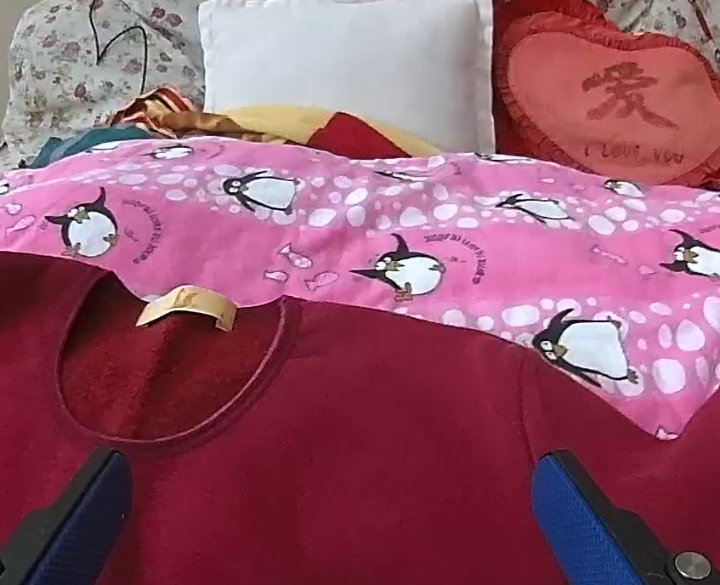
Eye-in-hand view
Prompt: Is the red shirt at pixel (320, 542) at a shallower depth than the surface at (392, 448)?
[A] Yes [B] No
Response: [A] Yes

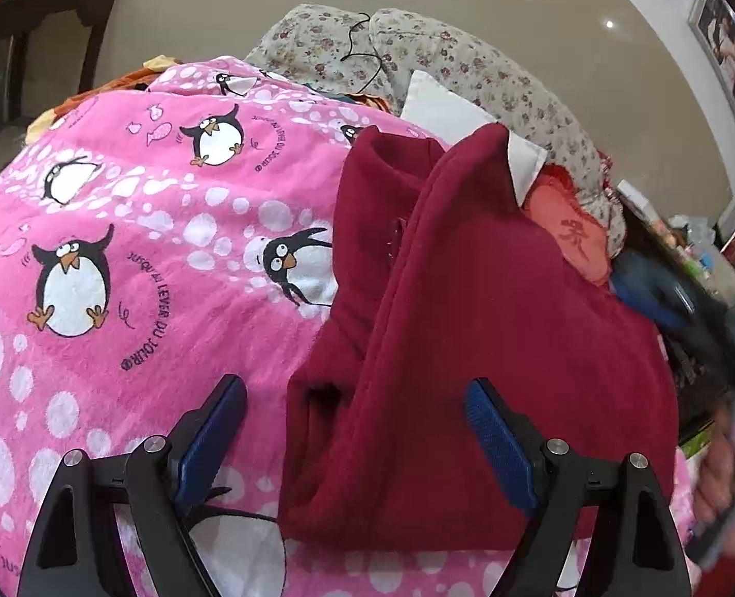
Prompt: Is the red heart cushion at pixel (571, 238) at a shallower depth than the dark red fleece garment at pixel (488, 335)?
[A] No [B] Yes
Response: [A] No

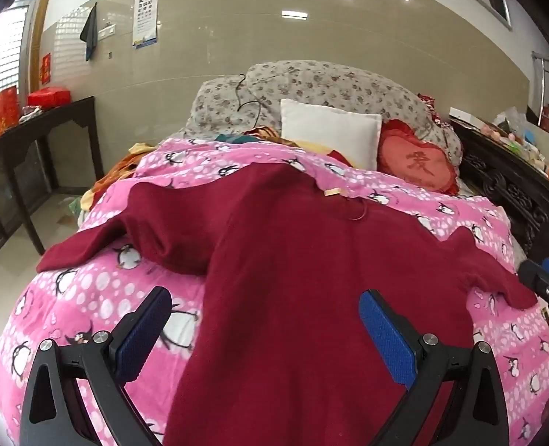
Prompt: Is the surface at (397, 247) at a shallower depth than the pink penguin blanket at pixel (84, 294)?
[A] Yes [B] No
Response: [B] No

